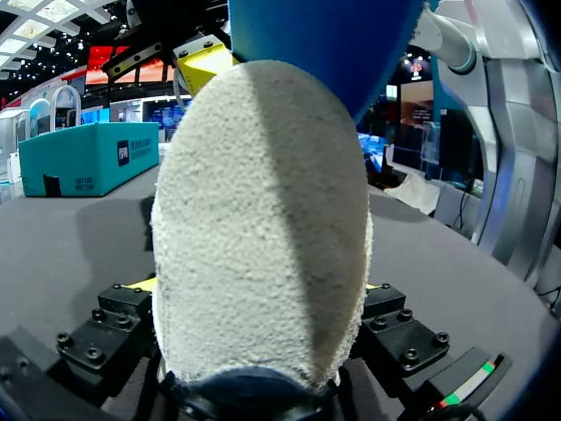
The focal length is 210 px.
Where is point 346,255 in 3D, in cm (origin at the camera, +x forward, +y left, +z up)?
(4.6, -1.5, -1.0)

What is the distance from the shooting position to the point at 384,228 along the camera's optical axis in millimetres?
281

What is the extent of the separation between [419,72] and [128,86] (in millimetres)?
6968

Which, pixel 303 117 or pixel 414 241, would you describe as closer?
pixel 303 117

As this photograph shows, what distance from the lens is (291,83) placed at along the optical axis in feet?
0.144

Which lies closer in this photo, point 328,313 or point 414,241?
point 328,313

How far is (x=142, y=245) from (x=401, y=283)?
10.18 inches

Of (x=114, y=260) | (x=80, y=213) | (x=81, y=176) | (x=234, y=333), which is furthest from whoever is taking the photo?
(x=81, y=176)

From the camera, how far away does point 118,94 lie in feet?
11.701

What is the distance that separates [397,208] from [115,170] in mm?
572

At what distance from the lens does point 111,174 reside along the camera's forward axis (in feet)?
1.055

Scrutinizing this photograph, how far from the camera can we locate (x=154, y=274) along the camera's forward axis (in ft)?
0.497

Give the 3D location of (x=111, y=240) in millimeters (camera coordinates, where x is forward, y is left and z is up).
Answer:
(181, 187, -36)

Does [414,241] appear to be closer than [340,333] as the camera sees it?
No

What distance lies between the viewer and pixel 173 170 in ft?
0.145

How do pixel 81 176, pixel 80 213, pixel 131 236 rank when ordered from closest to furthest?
1. pixel 131 236
2. pixel 80 213
3. pixel 81 176

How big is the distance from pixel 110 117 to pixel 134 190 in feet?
18.329

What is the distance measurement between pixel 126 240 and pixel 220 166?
219mm

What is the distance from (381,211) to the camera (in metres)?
0.350

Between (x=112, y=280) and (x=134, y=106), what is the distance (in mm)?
5600

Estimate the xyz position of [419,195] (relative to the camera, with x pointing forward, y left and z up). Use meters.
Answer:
(1.698, -1.322, 0.118)

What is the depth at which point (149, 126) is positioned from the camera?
49.8 centimetres

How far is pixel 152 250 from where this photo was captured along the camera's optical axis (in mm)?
183
